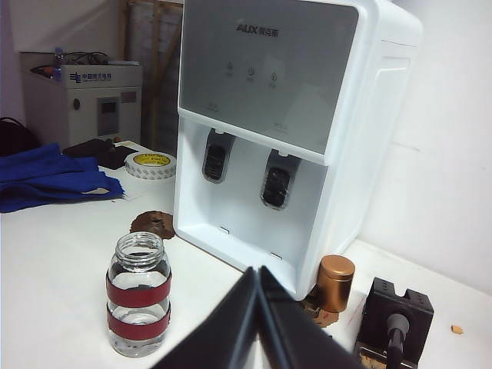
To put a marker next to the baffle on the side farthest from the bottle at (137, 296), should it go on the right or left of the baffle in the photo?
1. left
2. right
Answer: 2
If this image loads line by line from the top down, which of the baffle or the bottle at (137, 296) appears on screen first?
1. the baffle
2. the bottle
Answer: 1
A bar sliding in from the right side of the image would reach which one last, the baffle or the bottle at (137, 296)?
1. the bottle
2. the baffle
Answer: 1
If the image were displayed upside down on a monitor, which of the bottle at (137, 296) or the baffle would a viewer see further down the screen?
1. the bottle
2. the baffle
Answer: 2
